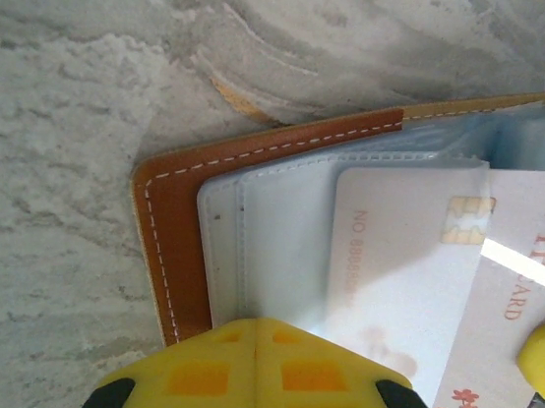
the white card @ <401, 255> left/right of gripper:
right
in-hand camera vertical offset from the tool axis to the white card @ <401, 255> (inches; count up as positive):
+0.9
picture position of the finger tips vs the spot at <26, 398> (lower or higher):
higher
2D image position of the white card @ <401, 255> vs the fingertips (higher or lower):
higher
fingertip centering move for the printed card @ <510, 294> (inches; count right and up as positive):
+2.3, +0.5
